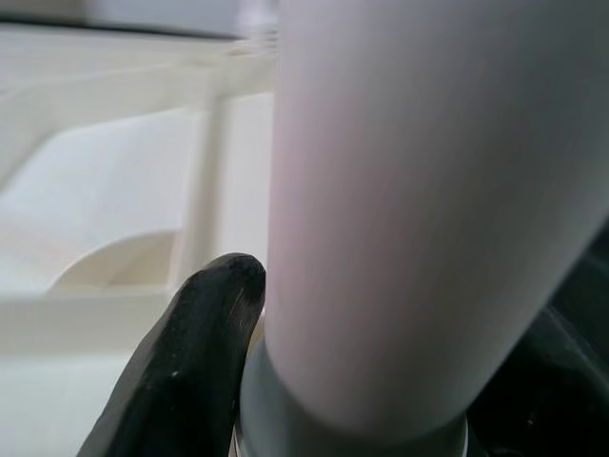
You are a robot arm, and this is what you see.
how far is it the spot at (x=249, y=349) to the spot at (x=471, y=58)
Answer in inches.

I'd say 2.1 in.

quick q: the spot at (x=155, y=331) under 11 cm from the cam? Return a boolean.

true

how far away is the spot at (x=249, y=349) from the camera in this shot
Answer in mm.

I'd estimate 67 mm.

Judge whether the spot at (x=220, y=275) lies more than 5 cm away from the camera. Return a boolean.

true

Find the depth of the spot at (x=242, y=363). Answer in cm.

That's 6.4 cm.

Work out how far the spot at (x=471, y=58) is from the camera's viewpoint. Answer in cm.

4.1 cm or so.

